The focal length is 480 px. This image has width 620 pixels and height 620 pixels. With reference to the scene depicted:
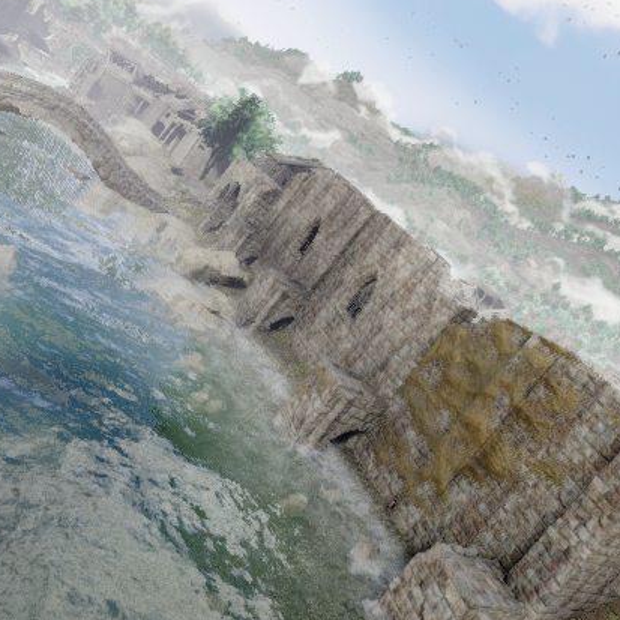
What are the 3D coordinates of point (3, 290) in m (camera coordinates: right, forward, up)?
(-12.10, 19.97, 0.89)

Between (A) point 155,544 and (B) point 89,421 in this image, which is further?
(B) point 89,421

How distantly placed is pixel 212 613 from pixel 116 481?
191 inches

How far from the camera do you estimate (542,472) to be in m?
16.8

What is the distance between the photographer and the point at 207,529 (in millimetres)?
15862

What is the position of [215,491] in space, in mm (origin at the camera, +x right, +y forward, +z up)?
(-3176, 17457, -6135)

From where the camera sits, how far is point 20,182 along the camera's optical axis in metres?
31.1

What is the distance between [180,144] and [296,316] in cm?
4998

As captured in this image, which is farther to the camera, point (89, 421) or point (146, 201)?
point (146, 201)

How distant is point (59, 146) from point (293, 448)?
36.9m

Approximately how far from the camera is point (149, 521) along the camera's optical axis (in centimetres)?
1497

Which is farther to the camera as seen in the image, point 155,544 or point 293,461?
point 293,461

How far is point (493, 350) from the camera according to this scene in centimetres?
1982

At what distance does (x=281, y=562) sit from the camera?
16.1 m

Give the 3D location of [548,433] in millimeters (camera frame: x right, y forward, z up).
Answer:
(8523, 17043, -4308)

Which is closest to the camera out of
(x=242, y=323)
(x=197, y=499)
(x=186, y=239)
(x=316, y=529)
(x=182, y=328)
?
(x=197, y=499)

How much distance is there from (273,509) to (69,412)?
25.5 feet

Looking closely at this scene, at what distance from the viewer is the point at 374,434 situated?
22719 millimetres

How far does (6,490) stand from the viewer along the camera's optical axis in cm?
1333

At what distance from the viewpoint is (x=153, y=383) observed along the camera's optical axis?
20931 millimetres

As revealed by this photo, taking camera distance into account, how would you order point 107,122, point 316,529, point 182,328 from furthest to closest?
1. point 107,122
2. point 182,328
3. point 316,529

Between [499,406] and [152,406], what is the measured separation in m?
13.5

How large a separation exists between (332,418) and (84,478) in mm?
9852
